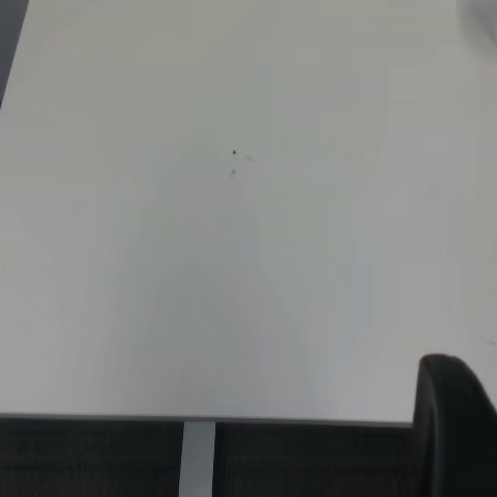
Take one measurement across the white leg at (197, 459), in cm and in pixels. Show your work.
Physical size ≈ 5.9 cm
Edge pixels: (181, 458), (212, 460)
Apparent size = √((212 - 181)² + (460 - 458)²) = 31 px
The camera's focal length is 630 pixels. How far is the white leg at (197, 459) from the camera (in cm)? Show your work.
Distance from the camera = focal length · physical size / apparent size = 630 · 5.9 / 31 = 119.9 cm
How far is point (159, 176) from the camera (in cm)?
55.0
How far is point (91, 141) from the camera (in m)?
0.57
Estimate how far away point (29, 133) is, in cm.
57.0
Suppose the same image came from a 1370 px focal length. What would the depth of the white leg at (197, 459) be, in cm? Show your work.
Distance from the camera = focal length · physical size / apparent size = 1370 · 5.9 / 31 = 260.7 cm
